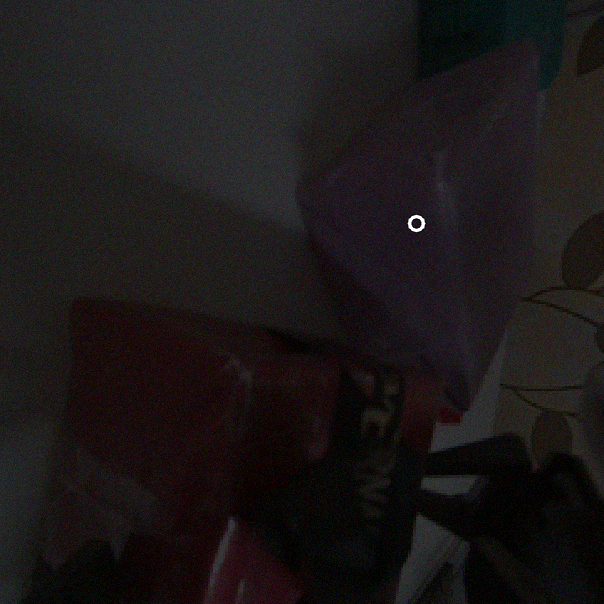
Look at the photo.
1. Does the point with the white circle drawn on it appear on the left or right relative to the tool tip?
right
